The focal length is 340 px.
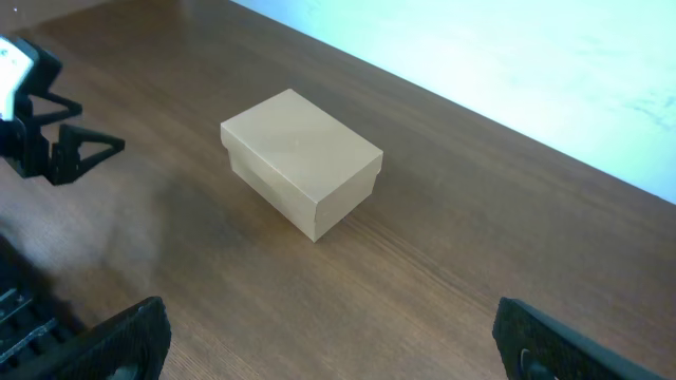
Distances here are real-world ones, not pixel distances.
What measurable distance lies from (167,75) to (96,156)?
1.268 feet

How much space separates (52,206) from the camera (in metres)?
0.498

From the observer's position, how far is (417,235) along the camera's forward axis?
528 mm

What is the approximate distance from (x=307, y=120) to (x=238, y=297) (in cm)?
26.7

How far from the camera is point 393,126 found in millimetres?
689

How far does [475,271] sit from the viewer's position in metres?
0.498

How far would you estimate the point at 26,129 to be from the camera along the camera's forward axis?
345 mm

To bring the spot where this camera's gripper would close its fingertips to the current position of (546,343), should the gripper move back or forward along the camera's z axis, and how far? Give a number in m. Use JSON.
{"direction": "back", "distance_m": 0.021}

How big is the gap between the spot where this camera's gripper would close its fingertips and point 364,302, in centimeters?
37.9

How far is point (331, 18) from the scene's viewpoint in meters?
0.822

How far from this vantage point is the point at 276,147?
1.553 ft

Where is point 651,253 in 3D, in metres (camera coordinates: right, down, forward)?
(0.512, 0.105, 0.550)

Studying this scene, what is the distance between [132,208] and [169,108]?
0.238 m

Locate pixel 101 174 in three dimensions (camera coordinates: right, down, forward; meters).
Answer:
(-0.372, -0.022, 0.543)

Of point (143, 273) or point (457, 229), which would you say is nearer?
point (143, 273)

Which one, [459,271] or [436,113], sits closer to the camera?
[459,271]

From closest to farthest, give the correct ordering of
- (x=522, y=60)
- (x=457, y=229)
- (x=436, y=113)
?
1. (x=457, y=229)
2. (x=522, y=60)
3. (x=436, y=113)

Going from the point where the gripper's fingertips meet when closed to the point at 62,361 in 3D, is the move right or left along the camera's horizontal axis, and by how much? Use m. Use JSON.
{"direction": "left", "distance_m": 0.048}

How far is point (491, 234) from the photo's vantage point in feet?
1.782

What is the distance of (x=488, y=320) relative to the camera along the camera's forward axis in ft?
1.488

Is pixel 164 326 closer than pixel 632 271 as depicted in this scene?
Yes

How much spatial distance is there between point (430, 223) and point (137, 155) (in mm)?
498

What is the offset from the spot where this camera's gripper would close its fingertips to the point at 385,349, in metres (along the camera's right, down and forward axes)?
(0.061, 0.162, 0.323)

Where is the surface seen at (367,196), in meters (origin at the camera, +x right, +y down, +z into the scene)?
(0.053, 0.013, 0.566)

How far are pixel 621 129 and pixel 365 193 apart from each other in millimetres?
479

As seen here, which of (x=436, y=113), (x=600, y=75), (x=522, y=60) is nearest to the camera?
(x=600, y=75)

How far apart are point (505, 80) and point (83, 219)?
0.768 meters
